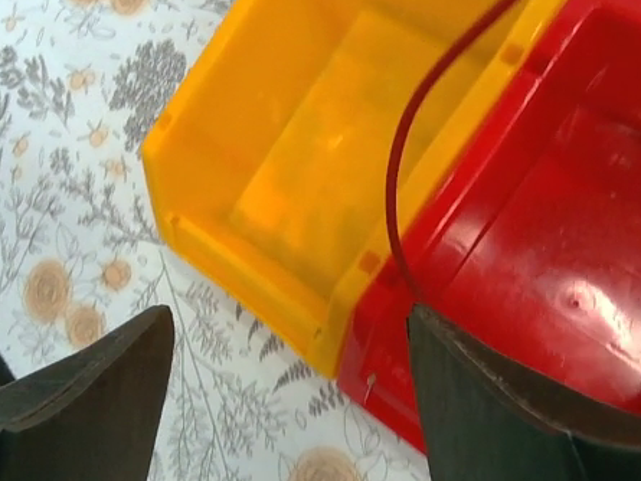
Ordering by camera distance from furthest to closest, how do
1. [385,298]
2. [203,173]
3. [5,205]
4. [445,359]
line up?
[5,205], [203,173], [385,298], [445,359]

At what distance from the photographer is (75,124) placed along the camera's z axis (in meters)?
0.368

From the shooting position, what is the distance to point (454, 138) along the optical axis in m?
0.203

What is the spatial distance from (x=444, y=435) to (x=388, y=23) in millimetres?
241

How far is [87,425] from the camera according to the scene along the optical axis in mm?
87

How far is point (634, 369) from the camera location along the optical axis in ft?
0.781

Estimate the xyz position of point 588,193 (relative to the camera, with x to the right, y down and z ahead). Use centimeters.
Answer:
(11.8, -2.1, 25.4)

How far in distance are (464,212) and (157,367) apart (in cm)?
12.7

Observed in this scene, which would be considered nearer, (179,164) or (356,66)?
(179,164)

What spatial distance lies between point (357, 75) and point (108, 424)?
0.243 metres

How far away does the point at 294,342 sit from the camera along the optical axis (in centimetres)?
25.6

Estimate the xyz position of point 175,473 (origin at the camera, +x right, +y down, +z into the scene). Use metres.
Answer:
(-0.080, 0.127, 0.304)

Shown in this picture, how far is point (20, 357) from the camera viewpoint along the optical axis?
35.4 centimetres

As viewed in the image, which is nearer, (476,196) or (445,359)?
(445,359)

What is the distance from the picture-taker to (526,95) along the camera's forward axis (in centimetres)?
19.6

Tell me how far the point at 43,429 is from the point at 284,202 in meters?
0.237

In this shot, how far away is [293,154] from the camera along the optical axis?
0.307m

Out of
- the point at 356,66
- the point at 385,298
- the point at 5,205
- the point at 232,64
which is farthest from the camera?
the point at 5,205

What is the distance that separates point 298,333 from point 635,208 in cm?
15.5

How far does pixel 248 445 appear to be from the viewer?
29.2cm

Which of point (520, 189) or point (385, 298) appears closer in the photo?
point (385, 298)

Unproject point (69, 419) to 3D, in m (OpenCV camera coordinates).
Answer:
(-0.037, 0.026, 0.080)

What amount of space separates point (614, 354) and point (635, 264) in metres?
0.039
